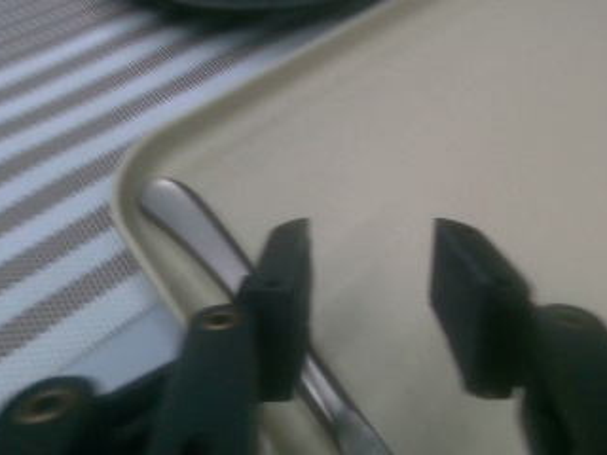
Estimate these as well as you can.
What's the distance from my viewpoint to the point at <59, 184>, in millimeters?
170 millimeters.
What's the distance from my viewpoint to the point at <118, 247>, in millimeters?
156 millimeters.
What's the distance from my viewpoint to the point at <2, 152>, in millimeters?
179 millimeters.
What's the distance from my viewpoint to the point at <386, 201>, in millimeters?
155 millimeters.
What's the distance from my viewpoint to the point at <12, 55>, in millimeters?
209 millimeters.
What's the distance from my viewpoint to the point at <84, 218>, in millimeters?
162 millimeters.
